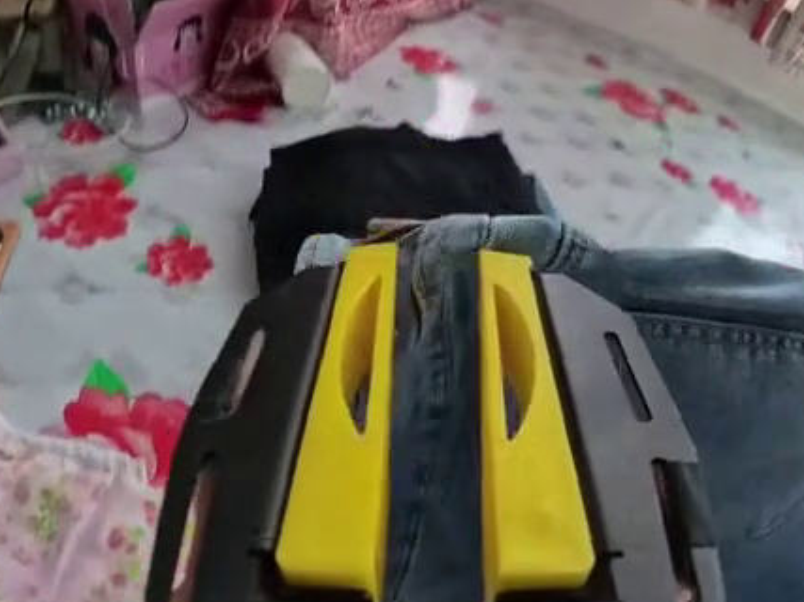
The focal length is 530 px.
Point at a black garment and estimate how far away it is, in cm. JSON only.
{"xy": [349, 179], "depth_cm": 93.9}
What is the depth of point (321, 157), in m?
0.98
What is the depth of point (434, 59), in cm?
172.7
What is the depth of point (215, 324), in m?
0.81
